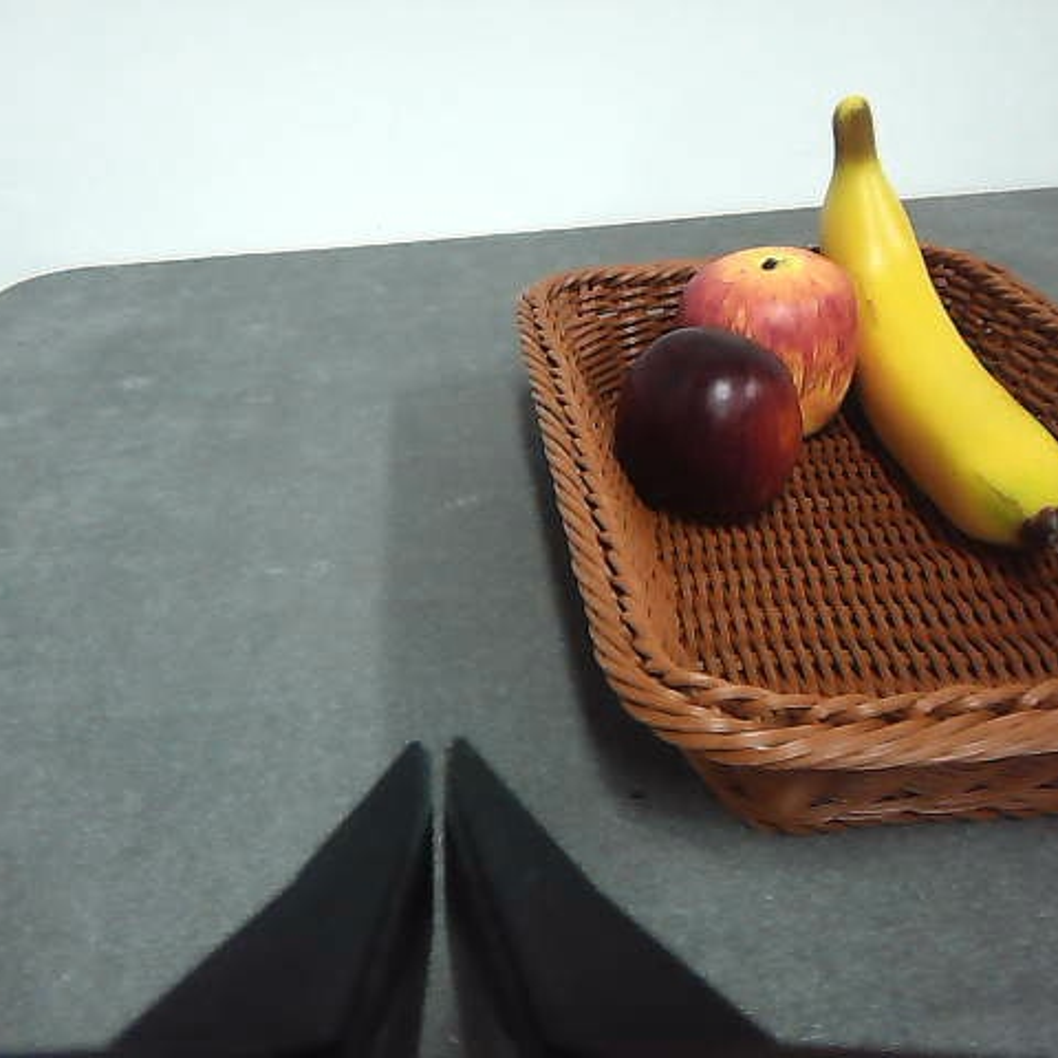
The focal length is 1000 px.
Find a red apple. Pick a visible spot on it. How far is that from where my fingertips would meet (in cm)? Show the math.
Where the fingertips would meet: at (447, 770), depth ≈ 12.3 cm
Red apple: at (787, 298), depth ≈ 36.6 cm
Forward = object depth - fingertip depth = 36.6 - 12.3 = 24.3 cm
Right of the fingertips ≈ 12.6 cm
Down from the fingertips ≈ -11.4 cm
Total distance = √(forward² + right² + down²) = √(24.3² + 12.6² + (-11.4)²) = 29.7 cm
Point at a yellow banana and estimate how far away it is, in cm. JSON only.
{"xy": [975, 450], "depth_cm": 31.7}
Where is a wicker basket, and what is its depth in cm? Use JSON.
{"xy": [851, 662], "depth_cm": 29.2}
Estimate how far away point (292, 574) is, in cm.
36.6
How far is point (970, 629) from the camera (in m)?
0.300
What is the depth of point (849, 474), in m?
0.377
